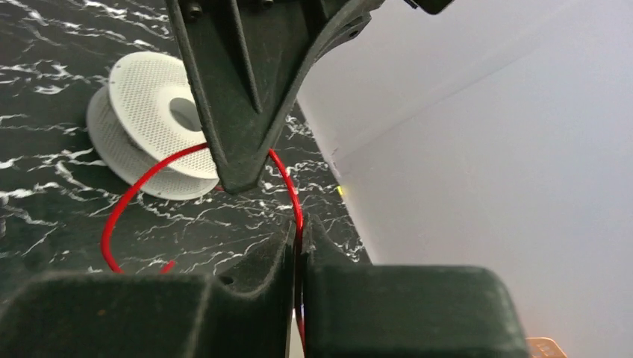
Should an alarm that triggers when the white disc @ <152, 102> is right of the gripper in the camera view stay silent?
yes
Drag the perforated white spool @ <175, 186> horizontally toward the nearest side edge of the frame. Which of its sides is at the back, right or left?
right
